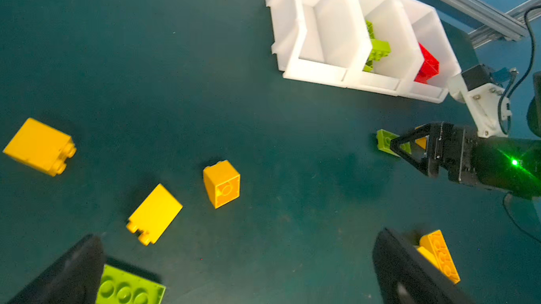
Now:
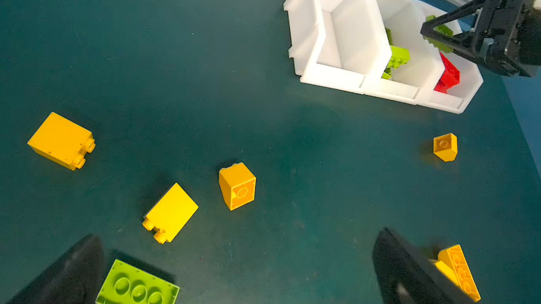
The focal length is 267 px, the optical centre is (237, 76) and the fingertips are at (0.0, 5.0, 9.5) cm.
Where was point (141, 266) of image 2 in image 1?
[126, 268]
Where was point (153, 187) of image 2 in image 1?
[137, 189]
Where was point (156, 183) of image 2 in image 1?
[140, 185]
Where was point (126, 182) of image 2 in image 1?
[108, 186]
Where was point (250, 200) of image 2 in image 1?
[235, 196]
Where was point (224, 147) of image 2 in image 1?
[207, 146]
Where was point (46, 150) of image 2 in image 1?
[23, 157]
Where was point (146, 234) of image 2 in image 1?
[130, 236]
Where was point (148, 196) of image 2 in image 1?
[131, 198]
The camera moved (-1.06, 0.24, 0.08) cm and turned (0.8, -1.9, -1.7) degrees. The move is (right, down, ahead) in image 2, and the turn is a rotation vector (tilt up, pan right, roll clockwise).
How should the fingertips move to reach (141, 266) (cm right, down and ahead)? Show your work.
In image 1: (126, 268)
Lens distortion: small
Corrected for the turn = (126, 268) rotated by (-0.8, 1.9, 1.7) degrees = (130, 268)
Parallax in x = 130 − 141 = -11 px
Pixels from centre = 130 − 237 = -107 px
Depth = (focal length × move right − pixels from centre × move ahead) / parallax = (267 × (-1.06) − (-107) × 0.08) / (-11) = (-283.02 − (-8.56)) / (-11) = -274.46 / (-11) = 25.0 cm
Right of the camera ≈ -8.9 cm
Down from the camera ≈ 16.7 cm
From the fingertips = (right, down, depth) − fingertips = (-8.9, 16.7, 25.0) − (0.0, 5.0, 9.5) = (-8.9, 11.7, 15.5) cm
Is that point where the fingertips would close? no
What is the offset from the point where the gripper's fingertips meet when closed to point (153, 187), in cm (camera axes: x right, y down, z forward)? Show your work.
In image 1: (137, 189)
Lens distortion: small
Corrected for the turn = (137, 189) rotated by (-0.8, 1.9, 1.7) degrees = (143, 189)
Parallax in x = 143 − 153 = -10 px
Pixels from centre = 143 − 237 = -94 px
Depth = (focal length × move right − pixels from centre × move ahead) / parallax = (267 × (-1.06) − (-94) × 0.08) / (-10) = (-283.02 − (-7.52)) / (-10) = -275.5 / (-10) = 27.6 cm
Right of the camera ≈ -8.6 cm
Down from the camera ≈ 10.7 cm
From the fingertips = (right, down, depth) − fingertips = (-8.6, 10.7, 27.6) − (0.0, 5.0, 9.5) = (-8.6, 5.7, 18.1) cm
Is that point where the fingertips would close? no
